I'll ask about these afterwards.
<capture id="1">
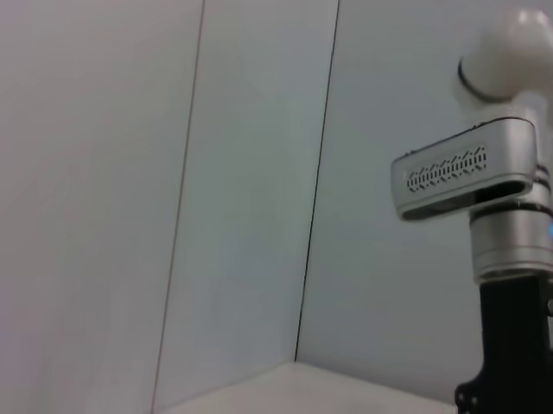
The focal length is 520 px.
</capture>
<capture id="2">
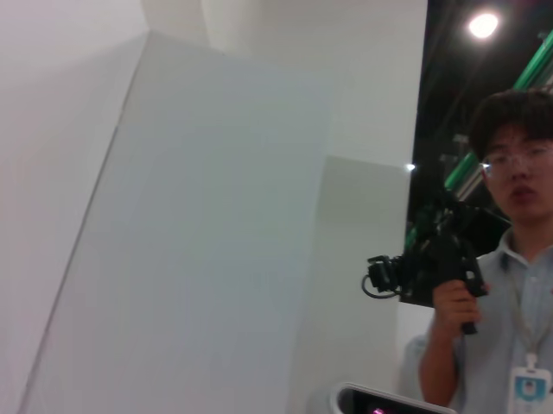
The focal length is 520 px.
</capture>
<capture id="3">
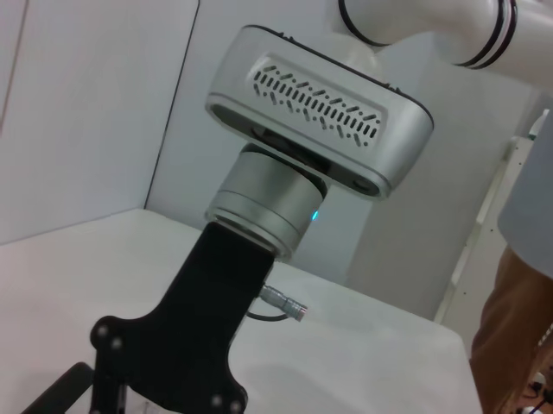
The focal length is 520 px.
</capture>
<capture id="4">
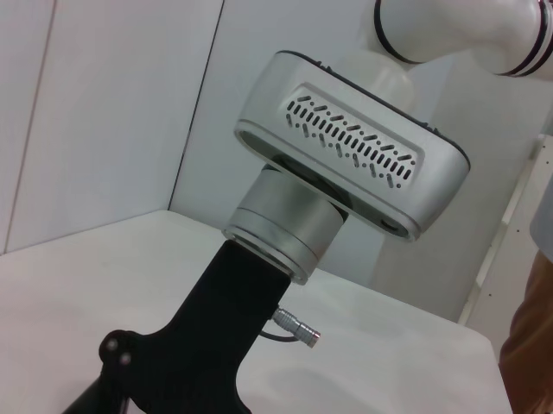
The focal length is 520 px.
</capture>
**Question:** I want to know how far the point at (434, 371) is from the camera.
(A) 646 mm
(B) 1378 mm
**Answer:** A

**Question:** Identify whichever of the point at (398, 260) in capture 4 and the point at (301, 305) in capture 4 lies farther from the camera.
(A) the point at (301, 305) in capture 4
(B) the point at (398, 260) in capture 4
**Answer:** B

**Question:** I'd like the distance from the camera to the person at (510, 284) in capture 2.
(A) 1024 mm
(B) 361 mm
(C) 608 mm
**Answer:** A

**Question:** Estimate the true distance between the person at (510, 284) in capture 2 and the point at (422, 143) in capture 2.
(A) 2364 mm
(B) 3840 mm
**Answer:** B

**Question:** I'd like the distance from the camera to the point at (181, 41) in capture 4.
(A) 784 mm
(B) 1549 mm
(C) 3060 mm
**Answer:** A

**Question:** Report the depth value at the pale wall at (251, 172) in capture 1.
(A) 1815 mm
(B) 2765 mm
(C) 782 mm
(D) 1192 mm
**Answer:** C

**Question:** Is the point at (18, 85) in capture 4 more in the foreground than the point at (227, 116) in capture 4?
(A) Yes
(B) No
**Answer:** A

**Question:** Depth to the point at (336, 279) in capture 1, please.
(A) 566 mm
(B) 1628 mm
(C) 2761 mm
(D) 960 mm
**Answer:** D

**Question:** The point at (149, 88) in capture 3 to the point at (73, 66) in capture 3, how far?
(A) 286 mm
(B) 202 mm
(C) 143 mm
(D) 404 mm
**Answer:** B

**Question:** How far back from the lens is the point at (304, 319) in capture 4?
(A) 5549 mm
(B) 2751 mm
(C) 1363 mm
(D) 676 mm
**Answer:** D

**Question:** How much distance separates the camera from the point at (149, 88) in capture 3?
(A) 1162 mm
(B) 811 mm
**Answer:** B

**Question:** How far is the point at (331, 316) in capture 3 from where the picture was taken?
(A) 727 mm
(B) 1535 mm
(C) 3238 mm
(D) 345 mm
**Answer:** A

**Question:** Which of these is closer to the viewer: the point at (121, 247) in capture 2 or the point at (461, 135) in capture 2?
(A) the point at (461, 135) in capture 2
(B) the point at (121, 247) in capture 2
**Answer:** B

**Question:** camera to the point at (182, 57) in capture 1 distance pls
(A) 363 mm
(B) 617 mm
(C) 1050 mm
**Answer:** B

